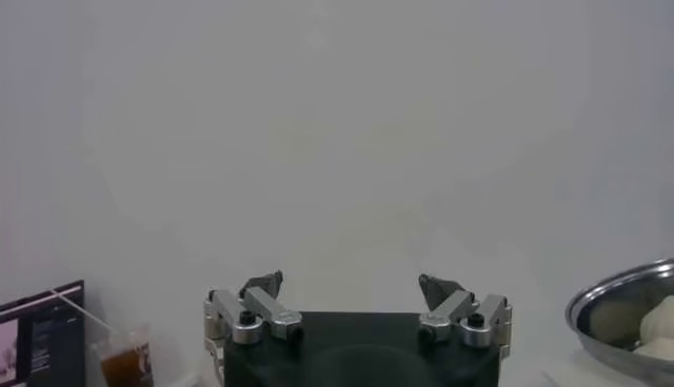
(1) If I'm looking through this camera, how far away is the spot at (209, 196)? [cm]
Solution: ~69.3 centimeters.
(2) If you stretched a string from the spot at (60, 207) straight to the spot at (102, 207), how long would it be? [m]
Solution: ~0.096 meters.
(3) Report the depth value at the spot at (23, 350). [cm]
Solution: ~69.5 centimeters.
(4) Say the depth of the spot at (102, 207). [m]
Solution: ~0.718 meters.
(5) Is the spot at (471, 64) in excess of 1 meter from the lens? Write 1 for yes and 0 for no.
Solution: 0
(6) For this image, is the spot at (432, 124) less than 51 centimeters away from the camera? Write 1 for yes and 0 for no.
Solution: 0
